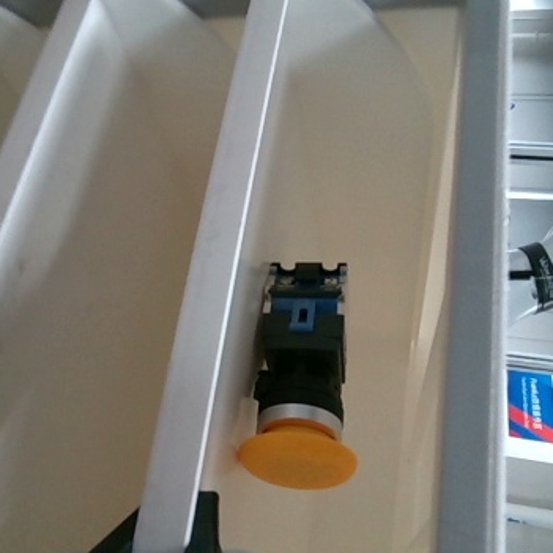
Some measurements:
**Measure the yellow-capped button at column 296, row 456 for me, longest side. (in meters)**
0.035 metres.

